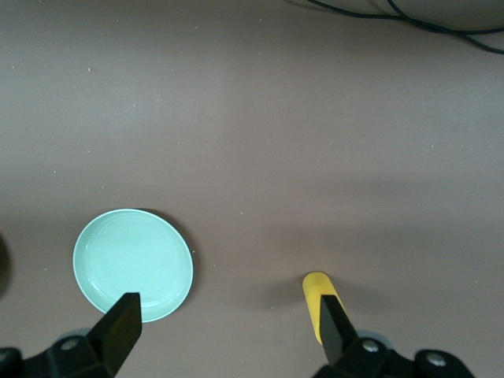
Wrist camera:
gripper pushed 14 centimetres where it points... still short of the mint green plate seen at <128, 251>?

Yes

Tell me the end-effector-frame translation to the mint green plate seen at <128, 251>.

19.7 centimetres to the left, then 8.3 centimetres down, then 34.2 centimetres forward

